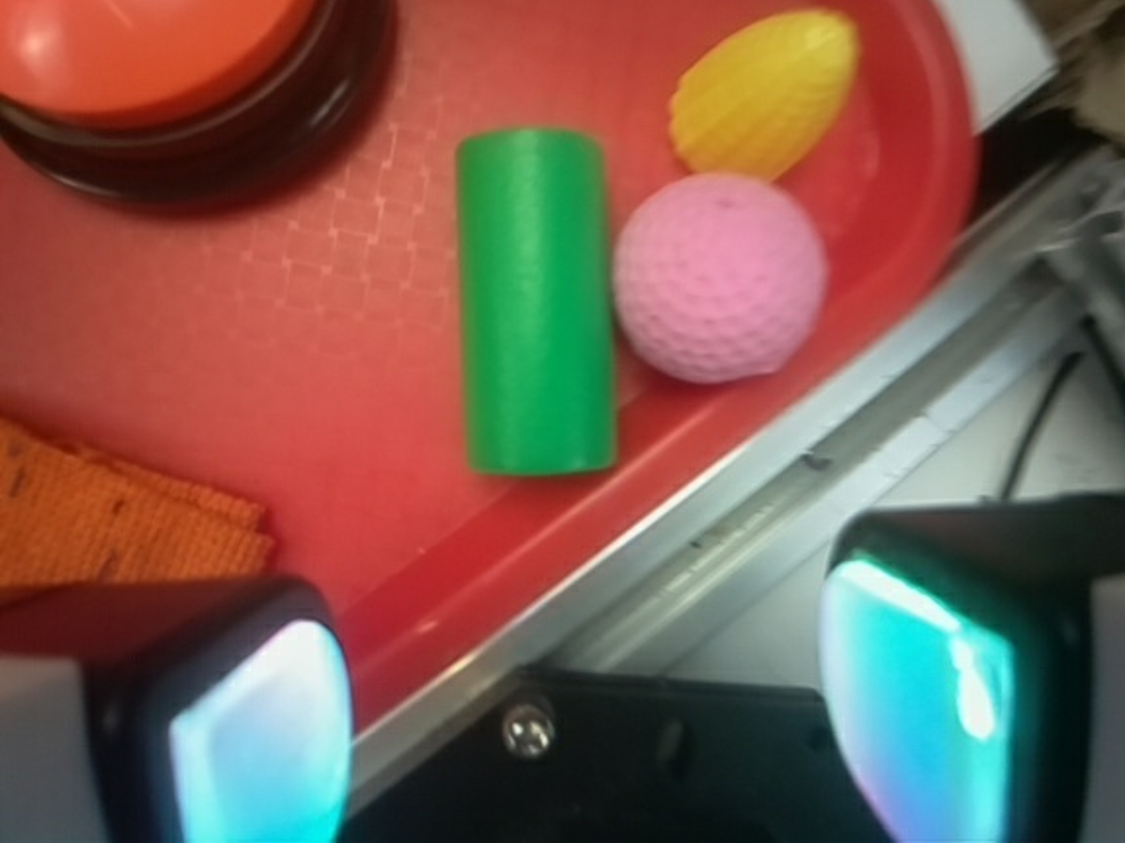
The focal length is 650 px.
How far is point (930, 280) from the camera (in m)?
0.14
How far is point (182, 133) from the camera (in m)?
0.11
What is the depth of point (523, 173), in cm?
11.3
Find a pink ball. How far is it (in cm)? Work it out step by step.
Location: (719, 261)
Edges: (615, 278), (826, 278)
Apparent size = 826 - 615 = 211 px
Real size ≈ 3.9 cm
Distance = focal length * real size / apparent size = 650 * 3.9 / 211 = 12.0 cm
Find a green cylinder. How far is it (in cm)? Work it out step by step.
Location: (537, 296)
Edges: (530, 129), (541, 473)
Apparent size = sqrt((541 - 530)^2 + (473 - 129)^2) = 344 px
Real size ≈ 6.1 cm
Distance = focal length * real size / apparent size = 650 * 6.1 / 344 = 11.5 cm
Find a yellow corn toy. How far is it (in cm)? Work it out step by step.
Location: (754, 104)
Edges: (691, 168), (843, 16)
Apparent size = sqrt((843 - 691)^2 + (168 - 16)^2) = 215 px
Real size ≈ 4.4 cm
Distance = focal length * real size / apparent size = 650 * 4.4 / 215 = 13.3 cm
